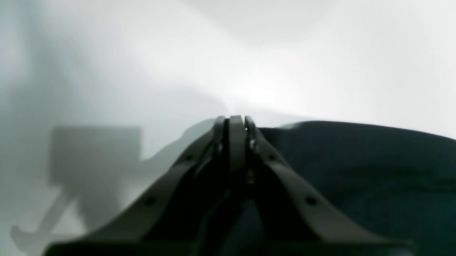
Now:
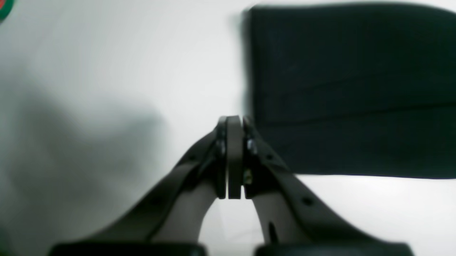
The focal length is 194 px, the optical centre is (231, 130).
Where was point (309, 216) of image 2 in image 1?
on the gripper
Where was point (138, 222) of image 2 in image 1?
on the gripper
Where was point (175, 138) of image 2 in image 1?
out of view
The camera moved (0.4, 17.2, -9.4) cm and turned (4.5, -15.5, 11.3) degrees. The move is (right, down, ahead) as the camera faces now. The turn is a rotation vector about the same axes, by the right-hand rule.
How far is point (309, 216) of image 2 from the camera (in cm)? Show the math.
Match in image 1: it moves with the camera, so can't triangulate
Estimated depth ≈ 5.6 cm
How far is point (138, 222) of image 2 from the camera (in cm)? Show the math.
Match in image 1: it moves with the camera, so can't triangulate
Estimated depth ≈ 5.4 cm
